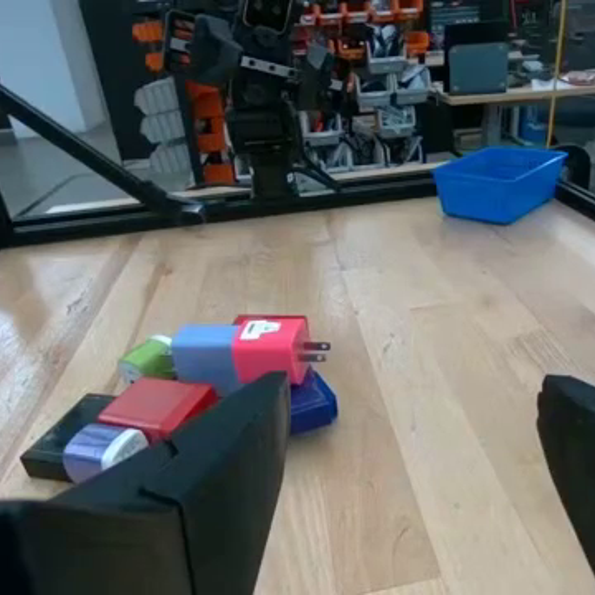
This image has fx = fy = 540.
Question: Compute the lateral displacement of the red cube at x=152, y=407 from the center of the fingertips. I need it in inches.
Answer: 5in to the left

Question: how far forward along the tool axis is the white label at x=260, y=328 relative to the finger tips
I need it in inches.
Answer: 9in

Question: How far do the fingertips need to slide left or right to match up with the white label at x=260, y=328? I need it in inches.
Answer: 3in to the left

Question: What advance is still needed to bring the fingertips level with the red cube at x=152, y=407? I need it in inches.
Answer: 7in

